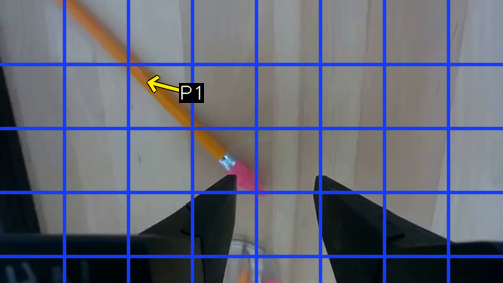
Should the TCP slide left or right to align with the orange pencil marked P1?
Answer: Left.
